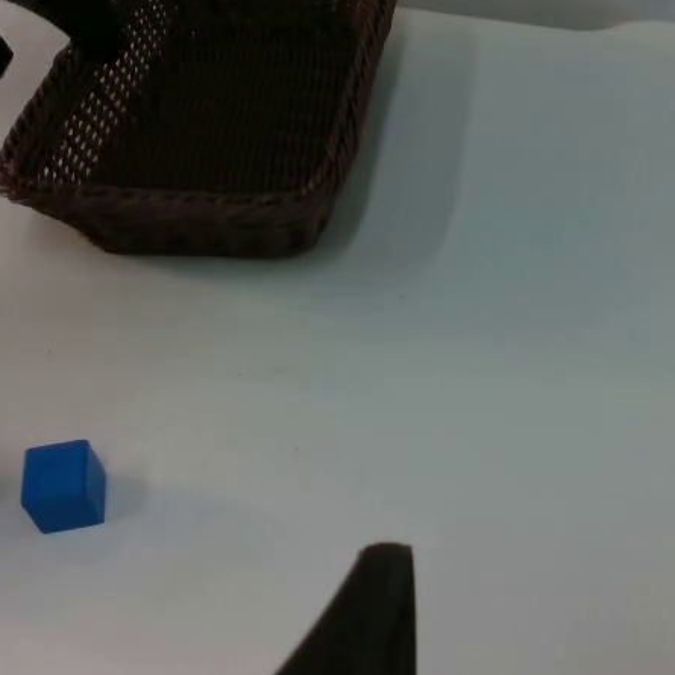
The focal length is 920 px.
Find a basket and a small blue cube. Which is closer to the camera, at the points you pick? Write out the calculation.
Basket: at (208, 143), depth ≈ 60.4 cm
Small blue cube: at (64, 480), depth ≈ 42.2 cm
Depths: 42.2 < 60.4
Closer: small blue cube
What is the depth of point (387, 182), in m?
0.599
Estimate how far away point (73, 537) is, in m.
0.434
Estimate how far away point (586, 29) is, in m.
0.743
